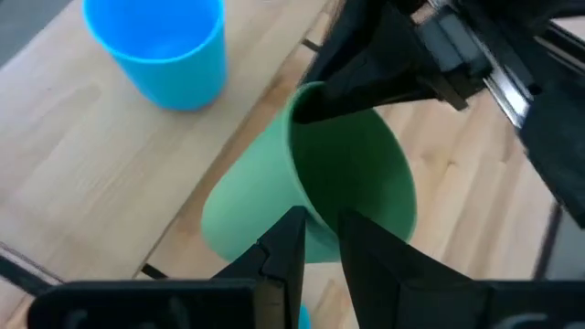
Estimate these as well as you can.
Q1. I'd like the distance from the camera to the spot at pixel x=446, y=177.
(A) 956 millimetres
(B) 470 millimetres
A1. B

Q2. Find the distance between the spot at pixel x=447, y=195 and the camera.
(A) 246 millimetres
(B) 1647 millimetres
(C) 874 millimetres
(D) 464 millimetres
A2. D

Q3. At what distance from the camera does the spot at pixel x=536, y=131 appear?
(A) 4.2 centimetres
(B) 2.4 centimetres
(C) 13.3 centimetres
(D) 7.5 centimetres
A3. D

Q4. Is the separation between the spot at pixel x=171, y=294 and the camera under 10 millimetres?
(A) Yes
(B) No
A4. B

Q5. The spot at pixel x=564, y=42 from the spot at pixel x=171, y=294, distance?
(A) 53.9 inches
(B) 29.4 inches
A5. B

